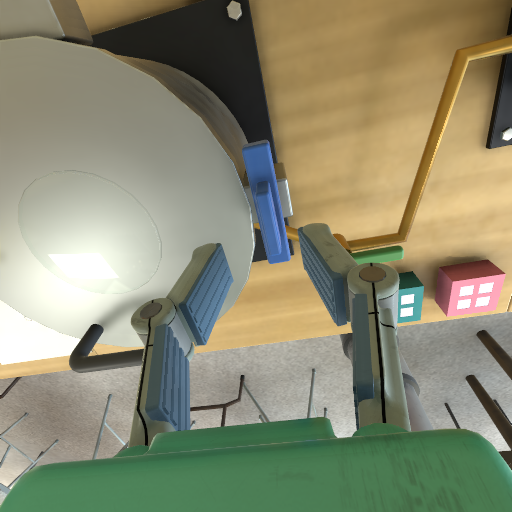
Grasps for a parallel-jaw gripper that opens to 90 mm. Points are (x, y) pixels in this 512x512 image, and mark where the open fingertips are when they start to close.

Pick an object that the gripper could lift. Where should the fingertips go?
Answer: [[437, 308], [451, 264]]

